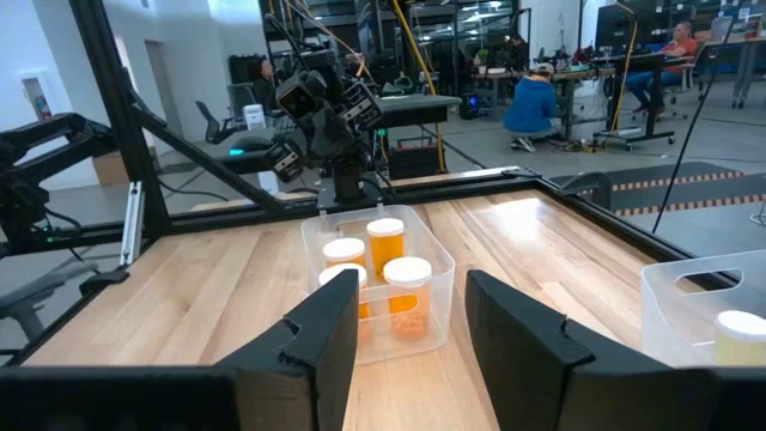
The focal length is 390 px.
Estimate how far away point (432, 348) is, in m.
0.35
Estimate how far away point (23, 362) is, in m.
0.38
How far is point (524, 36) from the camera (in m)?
4.28
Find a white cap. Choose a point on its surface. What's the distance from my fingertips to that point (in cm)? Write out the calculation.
Where the fingertips would meet: pixel (418, 282), depth ≈ 10.9 cm
White cap: pixel (408, 269), depth ≈ 35.3 cm
Forward = object depth - fingertip depth = 35.3 - 10.9 = 24.4 cm
Right of the fingertips ≈ 1.5 cm
Down from the fingertips ≈ 3.0 cm
Distance = √(forward² + right² + down²) = √(24.4² + 1.5² + 3.0²) = 24.6 cm
